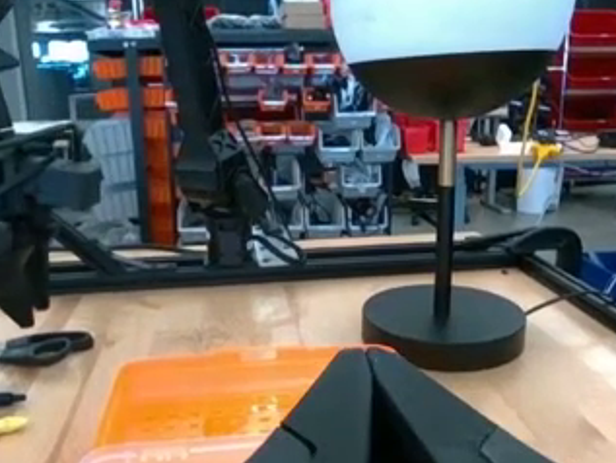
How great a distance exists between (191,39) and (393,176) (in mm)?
1664

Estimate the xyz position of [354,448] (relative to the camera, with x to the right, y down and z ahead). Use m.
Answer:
(0.005, 0.024, 0.069)

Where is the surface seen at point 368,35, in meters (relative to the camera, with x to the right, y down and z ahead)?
(0.044, -0.142, 0.470)

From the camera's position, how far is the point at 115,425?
433 mm

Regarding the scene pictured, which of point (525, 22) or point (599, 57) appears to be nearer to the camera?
point (525, 22)

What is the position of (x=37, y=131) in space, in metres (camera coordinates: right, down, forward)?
(-0.210, -0.077, 0.493)

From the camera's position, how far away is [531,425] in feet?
1.421

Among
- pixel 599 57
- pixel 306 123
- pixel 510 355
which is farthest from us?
pixel 599 57

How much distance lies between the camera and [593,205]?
12.360 ft

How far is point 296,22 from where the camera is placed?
2156 millimetres

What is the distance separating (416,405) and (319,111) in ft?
6.908

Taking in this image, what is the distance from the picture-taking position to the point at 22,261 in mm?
496

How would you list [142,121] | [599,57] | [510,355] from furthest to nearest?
[599,57] → [142,121] → [510,355]

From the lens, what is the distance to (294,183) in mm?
2200

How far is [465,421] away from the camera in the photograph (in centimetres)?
7.6

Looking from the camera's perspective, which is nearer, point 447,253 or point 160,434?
point 160,434

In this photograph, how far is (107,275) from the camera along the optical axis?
0.712 metres

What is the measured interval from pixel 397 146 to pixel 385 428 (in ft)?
6.928

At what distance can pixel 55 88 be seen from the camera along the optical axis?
4.341 m

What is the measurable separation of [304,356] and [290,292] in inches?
7.38

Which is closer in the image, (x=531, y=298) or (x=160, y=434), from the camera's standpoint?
(x=160, y=434)

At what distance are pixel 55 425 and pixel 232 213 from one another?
1.146 feet

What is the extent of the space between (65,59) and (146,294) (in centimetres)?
407.9
